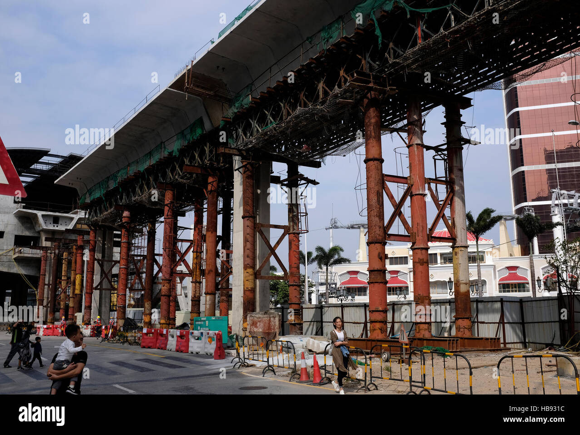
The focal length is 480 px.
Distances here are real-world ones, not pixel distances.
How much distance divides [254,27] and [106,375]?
18.0 metres

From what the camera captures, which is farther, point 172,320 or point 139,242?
point 139,242

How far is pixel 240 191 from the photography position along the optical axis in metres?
29.0

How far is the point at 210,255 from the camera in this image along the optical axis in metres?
31.5

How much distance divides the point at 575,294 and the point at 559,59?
10.8m

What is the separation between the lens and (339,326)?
11402 millimetres

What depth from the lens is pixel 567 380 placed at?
41.3 ft

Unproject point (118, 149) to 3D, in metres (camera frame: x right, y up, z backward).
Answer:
(-15.77, 6.28, -43.99)

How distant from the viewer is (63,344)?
302 inches

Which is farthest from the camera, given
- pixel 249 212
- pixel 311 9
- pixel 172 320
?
pixel 172 320

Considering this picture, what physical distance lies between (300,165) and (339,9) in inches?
459

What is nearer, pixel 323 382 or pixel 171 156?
pixel 323 382

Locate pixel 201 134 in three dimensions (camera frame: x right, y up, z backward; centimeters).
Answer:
(-609, 570, -3293)

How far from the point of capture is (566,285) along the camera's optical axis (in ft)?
72.1

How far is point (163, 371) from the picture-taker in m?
17.1

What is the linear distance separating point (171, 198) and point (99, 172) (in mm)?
17105

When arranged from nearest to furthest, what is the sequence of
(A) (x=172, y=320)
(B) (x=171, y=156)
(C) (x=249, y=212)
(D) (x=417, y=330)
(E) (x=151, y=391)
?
1. (E) (x=151, y=391)
2. (D) (x=417, y=330)
3. (C) (x=249, y=212)
4. (B) (x=171, y=156)
5. (A) (x=172, y=320)

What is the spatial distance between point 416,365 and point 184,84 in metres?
22.6

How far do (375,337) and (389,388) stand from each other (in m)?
6.84

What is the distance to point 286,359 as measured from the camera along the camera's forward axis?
20032mm

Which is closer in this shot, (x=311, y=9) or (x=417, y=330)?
(x=417, y=330)

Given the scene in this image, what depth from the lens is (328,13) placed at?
22525 millimetres

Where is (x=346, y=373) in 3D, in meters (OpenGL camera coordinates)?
(1.34, -3.67, -11.28)
